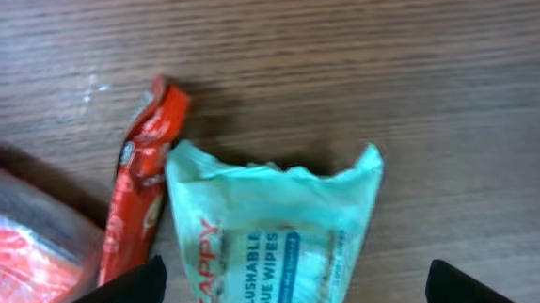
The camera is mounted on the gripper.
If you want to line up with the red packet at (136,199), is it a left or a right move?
left
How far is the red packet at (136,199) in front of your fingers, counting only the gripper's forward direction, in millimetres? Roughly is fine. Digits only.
20
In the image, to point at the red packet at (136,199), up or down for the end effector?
up
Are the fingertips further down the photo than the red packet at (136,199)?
yes
